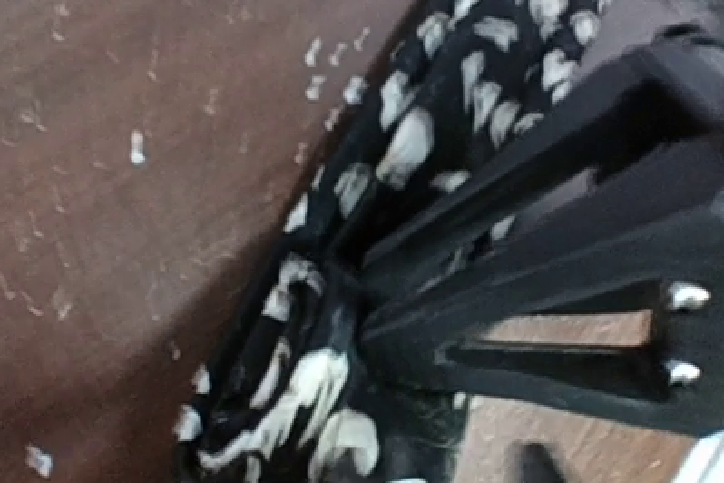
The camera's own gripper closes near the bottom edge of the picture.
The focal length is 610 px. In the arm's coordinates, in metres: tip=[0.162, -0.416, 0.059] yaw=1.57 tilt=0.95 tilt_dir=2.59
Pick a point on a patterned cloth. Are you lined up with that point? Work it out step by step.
Patterned cloth: pixel (289, 431)
Spot straight below the gripper: (313, 433)
Error right in the picture: about -0.019 m
Error up in the picture: about 0.005 m
Picture right, in the arm's axes = (cos(yaw), sin(yaw)) = (cos(1.57), sin(1.57)) = (0.001, 1.000)
Picture up, in the arm's axes = (-sin(yaw), cos(yaw)) = (-1.000, 0.001)
Move = error right * picture right + error up * picture up = -0.019 * (0.001, 1.000) + 0.005 * (-1.000, 0.001) = (-0.005, -0.019) m
New position = tip + move = (0.162, -0.416) + (-0.005, -0.019) = (0.157, -0.435) m
Length of the move = sqrt((-0.005)^2 + (-0.019)^2) = 0.01965 m
Lined up (within 0.02 m)? 0.01965 < 0.02, so yes
